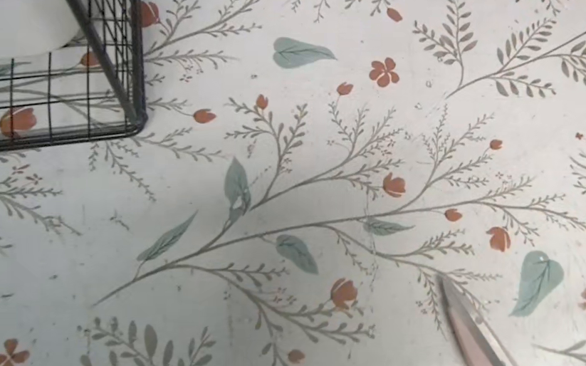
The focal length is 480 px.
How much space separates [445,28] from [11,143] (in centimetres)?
21.6

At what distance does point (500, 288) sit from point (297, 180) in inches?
4.15

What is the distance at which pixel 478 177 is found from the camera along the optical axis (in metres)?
0.225

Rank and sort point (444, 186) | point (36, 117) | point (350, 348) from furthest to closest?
point (36, 117), point (444, 186), point (350, 348)

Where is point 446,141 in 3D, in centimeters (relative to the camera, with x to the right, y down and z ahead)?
(7.9, -2.0, 23.3)

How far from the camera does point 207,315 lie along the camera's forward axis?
0.705 ft

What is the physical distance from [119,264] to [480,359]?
0.515 ft

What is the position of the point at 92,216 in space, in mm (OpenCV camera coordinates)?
(-82, 13, 234)

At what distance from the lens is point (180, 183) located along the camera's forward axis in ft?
0.776

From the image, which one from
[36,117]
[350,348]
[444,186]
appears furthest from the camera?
[36,117]

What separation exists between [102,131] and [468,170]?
17.4 centimetres

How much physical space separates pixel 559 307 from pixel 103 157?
219mm

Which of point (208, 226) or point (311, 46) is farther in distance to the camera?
point (311, 46)

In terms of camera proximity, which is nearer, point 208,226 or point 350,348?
point 350,348

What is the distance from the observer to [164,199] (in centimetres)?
23.4

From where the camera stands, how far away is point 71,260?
0.228 metres

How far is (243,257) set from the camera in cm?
22.2

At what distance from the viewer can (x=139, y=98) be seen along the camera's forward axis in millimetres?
242

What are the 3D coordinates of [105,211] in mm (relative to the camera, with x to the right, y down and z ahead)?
(-78, 11, 235)

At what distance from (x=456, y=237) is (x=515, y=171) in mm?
46

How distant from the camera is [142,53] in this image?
0.821 feet

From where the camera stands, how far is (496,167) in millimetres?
226
